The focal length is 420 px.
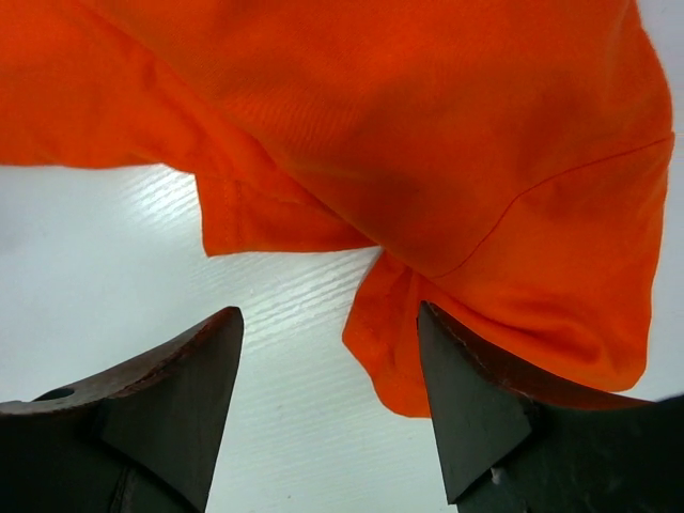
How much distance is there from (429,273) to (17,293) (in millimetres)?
223

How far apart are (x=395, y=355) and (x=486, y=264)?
63mm

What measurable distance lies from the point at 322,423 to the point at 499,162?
0.559 ft

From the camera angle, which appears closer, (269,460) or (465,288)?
(465,288)

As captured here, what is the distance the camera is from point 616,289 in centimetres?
18.7

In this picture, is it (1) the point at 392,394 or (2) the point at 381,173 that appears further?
(1) the point at 392,394

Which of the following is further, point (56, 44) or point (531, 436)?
point (56, 44)

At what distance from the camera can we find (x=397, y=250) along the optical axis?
0.577ft

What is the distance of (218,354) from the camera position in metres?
0.120

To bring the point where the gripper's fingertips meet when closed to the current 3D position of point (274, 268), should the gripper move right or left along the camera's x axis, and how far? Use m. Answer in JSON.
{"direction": "left", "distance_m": 0.030}

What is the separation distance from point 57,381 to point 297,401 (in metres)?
0.145

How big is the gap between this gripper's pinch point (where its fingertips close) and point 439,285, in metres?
0.059

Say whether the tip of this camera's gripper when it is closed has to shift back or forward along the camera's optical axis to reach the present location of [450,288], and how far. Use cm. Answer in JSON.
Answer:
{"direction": "forward", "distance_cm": 3.4}

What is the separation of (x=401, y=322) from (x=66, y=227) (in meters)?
0.177

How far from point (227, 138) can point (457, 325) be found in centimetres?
12.4

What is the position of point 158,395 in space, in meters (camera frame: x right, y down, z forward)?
(-0.037, 0.027, 0.083)

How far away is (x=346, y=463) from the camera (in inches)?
9.88

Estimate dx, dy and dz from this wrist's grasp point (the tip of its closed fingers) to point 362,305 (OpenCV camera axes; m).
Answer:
(0.014, 0.003, 0.061)

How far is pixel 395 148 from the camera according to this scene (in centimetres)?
15.4

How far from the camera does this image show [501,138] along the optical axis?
0.530ft

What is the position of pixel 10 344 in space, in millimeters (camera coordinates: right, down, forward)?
(-194, 50, 243)

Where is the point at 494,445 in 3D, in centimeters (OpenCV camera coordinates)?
(2.7, 3.4, 7.6)

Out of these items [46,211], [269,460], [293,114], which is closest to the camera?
[293,114]

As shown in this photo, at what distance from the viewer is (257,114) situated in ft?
0.487

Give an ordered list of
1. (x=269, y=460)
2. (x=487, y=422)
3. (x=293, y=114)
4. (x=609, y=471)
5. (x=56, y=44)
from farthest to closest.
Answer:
(x=269, y=460)
(x=56, y=44)
(x=293, y=114)
(x=487, y=422)
(x=609, y=471)

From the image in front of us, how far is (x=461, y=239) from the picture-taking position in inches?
6.79

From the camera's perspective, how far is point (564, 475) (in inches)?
2.23
